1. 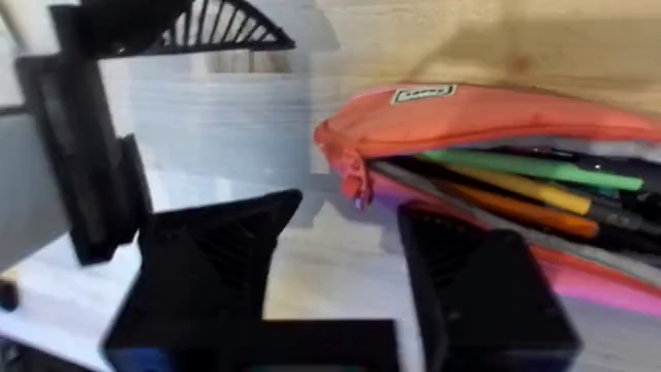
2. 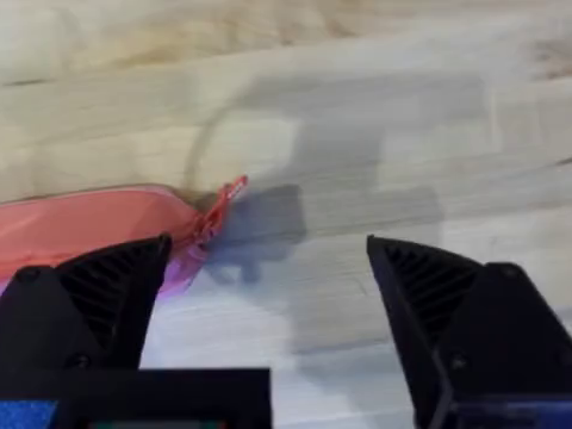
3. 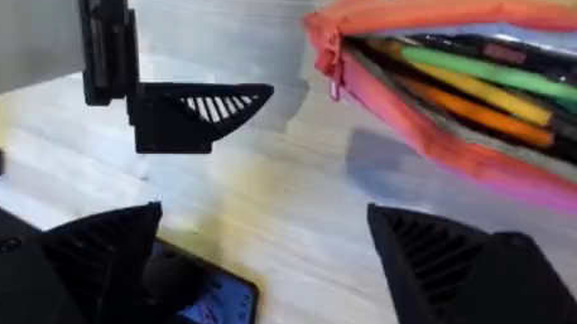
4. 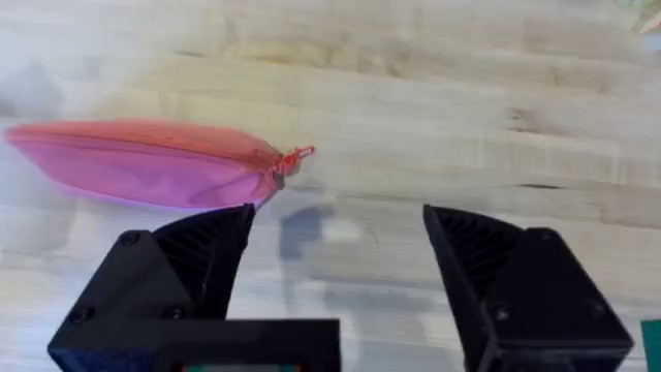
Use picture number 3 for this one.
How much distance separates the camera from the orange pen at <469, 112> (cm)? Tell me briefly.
29.1 cm, roughly.
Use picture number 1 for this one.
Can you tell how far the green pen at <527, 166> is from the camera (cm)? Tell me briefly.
It's 21.0 cm away.
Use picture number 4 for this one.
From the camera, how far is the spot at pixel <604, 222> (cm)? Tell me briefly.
Somewhere near 41.2 cm.
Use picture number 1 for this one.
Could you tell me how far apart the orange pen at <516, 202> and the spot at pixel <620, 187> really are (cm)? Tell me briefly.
Straight line: 5.0 cm.
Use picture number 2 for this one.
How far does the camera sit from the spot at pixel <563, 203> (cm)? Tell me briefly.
It's roughly 32.9 cm from the lens.
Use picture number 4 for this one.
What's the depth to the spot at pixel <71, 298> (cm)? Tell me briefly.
It's about 38.8 cm away.
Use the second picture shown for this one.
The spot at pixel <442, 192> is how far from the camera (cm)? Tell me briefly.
32.4 cm from the camera.
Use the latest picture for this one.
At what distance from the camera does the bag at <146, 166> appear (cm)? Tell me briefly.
About 36.0 cm.
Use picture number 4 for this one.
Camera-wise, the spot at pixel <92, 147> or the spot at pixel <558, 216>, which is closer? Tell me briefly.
The spot at pixel <92, 147> is nearer the lens.
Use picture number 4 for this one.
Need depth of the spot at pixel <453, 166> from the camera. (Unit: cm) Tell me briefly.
Approximately 41.2 cm.
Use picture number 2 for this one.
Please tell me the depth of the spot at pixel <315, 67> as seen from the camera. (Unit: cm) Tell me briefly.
Roughly 30.5 cm from the viewpoint.
